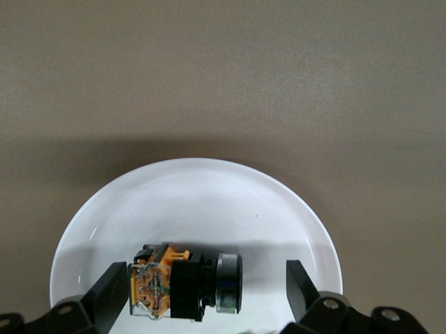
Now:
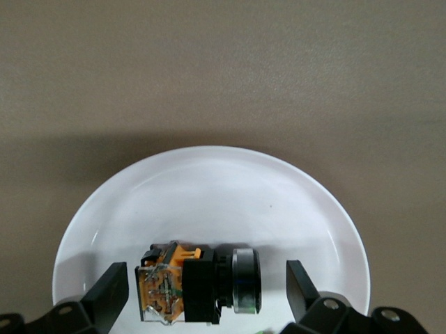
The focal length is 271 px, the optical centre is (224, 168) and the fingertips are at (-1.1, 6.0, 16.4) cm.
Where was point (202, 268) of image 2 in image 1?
[189, 268]
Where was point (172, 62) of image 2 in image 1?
[174, 80]
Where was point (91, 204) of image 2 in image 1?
[92, 204]
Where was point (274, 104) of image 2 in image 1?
[264, 123]
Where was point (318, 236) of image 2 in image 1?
[298, 246]
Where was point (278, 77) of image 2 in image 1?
[269, 99]
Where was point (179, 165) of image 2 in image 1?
[175, 173]
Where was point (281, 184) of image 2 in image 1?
[266, 197]
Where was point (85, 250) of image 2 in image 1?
[83, 246]
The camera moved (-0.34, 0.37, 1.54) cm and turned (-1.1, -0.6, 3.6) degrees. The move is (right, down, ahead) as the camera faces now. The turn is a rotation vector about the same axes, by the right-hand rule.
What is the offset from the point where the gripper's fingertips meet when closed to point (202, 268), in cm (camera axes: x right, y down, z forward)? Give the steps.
Same point in image 1: (189, 268)
Lens distortion: small
With the camera's turn undone = (189, 268) rotated by (1.1, 0.6, -3.6) degrees = (198, 264)
Disparity in x = 198 - 202 = -4 px, too small to triangulate
Depth by eye ≈ 14.3 cm
Right of the camera = (x - centre x) * depth / focal length = (202 - 224) * 14.3 / 271 = -1.2 cm
Down from the camera = (y - centre y) * depth / focal length = (268 - 168) * 14.3 / 271 = 5.3 cm
Offset = (right, down, depth) - fingertips = (-1.2, 5.3, 14.3) - (-1.1, 6.0, 16.4) = (-0.1, -0.7, -2.1) cm
Between the fingers? yes
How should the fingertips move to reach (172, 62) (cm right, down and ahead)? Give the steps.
Same point in image 1: (174, 80)
Lens distortion: small
With the camera's turn undone = (174, 80) rotated by (1.1, 0.6, -3.6) degrees = (171, 78)
Disparity in y = 78 - 62 = 16 px
Pixels from centre = 78 - 168 = -90 px
Depth = (focal length * move down - pixels from centre * move ahead) / disparity = (271 * 0.37 - (-90) * 1.54) / 16 = (100.27 - (-138.6)) / 16 = 238.87 / 16 = 14.9 cm
Right of the camera = (x - centre x) * depth / focal length = (172 - 224) * 14.9 / 271 = -2.9 cm
Down from the camera = (y - centre y) * depth / focal length = (62 - 168) * 14.9 / 271 = -5.8 cm
Offset = (right, down, depth) - fingertips = (-2.9, -5.8, 14.9) - (-1.1, 6.0, 16.4) = (-1.8, -11.8, -1.5) cm
Between the fingers? no
